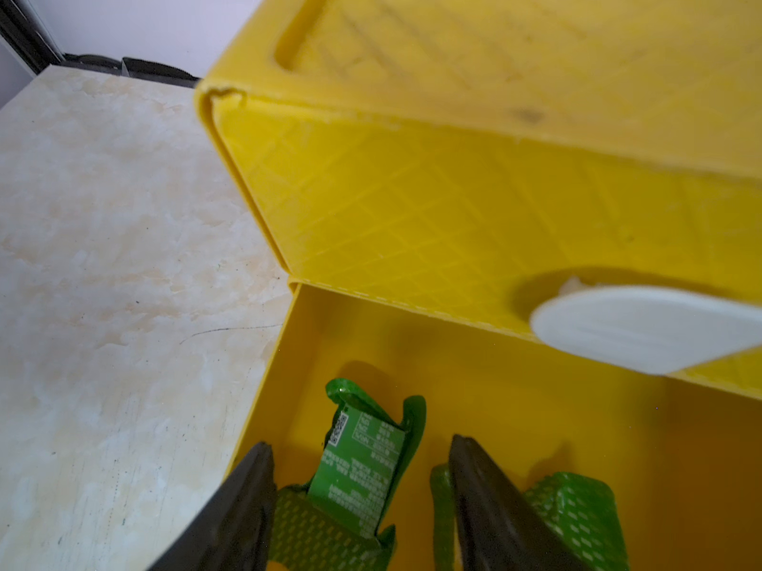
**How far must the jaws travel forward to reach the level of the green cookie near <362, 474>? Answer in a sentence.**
Along the tool axis, the green cookie near <362, 474> sits beyond the tool tip by 26mm.

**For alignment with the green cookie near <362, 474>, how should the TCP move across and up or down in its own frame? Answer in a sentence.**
The alignment correction needed for the green cookie near <362, 474> in the gripper's own frame is 1mm to the left and 47mm down.

